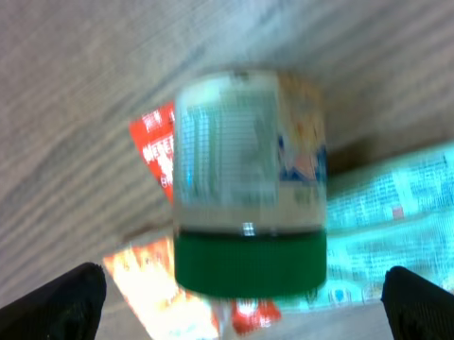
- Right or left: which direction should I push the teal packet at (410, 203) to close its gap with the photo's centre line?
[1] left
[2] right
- 1
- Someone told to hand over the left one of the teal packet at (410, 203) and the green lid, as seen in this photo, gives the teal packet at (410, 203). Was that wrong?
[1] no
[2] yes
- 2
